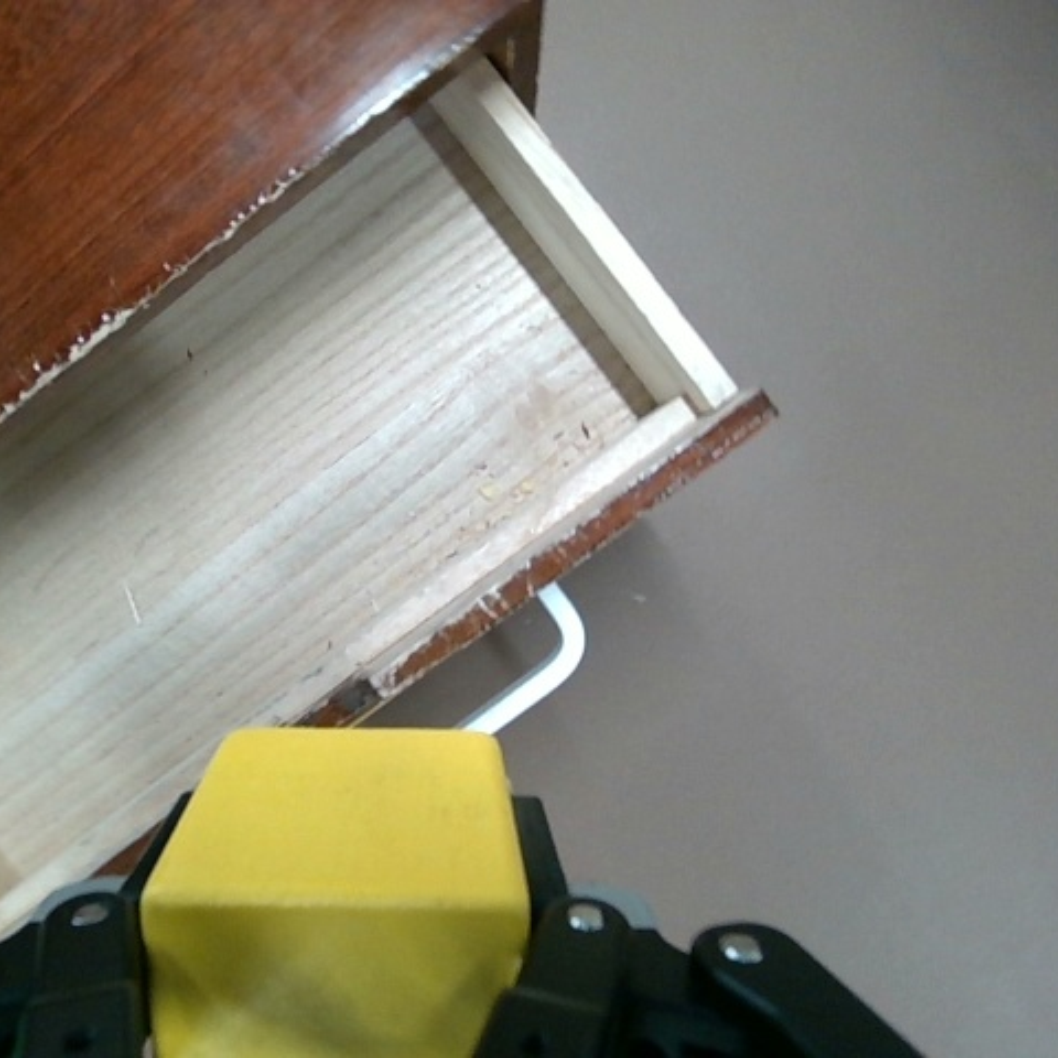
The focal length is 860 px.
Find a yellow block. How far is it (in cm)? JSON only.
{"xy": [336, 898], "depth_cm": 10.7}
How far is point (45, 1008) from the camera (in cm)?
9.2
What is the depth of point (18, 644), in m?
0.327
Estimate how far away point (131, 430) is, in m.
0.322
